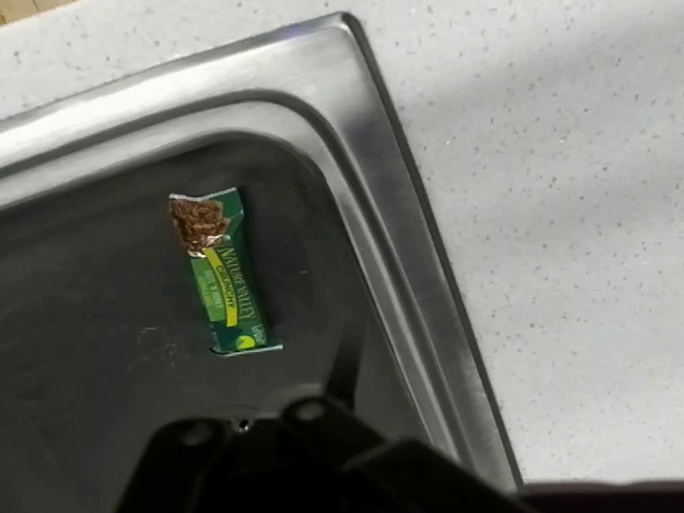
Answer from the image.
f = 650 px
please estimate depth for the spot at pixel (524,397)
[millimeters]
It's 419 mm away.

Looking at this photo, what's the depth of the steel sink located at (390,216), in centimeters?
36.8 cm, roughly.

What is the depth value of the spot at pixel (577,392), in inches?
Approximately 16.5 in.

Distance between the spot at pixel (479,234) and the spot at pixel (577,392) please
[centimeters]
Looks like 13.7 cm.

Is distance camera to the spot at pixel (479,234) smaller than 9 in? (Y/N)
N.

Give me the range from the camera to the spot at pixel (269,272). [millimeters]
That's 519 mm.

